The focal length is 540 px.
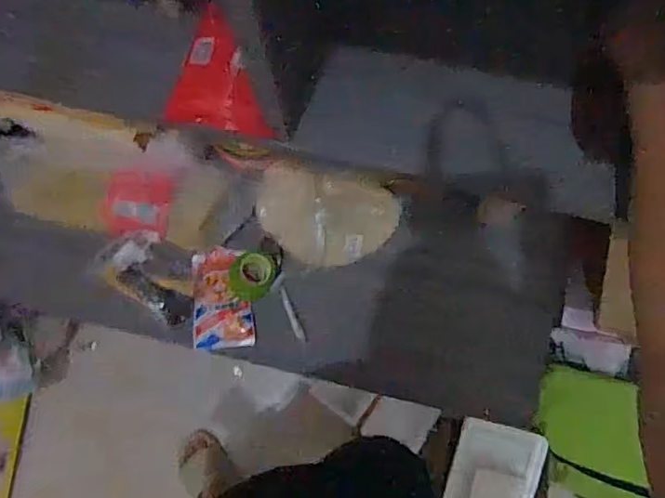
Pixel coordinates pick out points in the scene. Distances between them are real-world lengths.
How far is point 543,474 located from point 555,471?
0.026m

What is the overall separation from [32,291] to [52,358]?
17.9 centimetres

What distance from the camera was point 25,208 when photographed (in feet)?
2.997

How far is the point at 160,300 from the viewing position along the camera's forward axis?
876 mm

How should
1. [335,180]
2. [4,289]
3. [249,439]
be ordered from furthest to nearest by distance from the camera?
[249,439] > [4,289] > [335,180]

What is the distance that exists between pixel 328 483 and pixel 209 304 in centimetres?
33.0

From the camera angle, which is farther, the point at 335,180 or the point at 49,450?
the point at 49,450

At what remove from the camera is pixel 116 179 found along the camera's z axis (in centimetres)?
86.2

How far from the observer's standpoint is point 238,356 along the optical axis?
89.7cm

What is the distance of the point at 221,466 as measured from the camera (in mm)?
1324

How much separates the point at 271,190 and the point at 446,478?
2.120 ft

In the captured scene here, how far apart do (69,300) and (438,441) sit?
0.910 m

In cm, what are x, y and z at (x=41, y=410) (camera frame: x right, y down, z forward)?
(-70.7, 39.2, 131.5)

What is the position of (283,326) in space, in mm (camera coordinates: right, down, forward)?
(-82, 129, 897)

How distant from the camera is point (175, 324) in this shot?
88.1 centimetres

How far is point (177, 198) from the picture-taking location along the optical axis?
88.1 centimetres

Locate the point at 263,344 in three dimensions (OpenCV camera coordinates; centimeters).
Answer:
(-11.3, 15.7, 89.1)

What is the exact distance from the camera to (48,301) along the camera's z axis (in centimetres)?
126.7

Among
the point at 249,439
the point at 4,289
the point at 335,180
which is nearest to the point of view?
the point at 335,180

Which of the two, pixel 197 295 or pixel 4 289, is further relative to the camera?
pixel 4 289

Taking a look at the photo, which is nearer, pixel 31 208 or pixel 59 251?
pixel 31 208

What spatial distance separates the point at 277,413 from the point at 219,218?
61.4cm

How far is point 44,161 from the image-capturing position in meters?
0.916
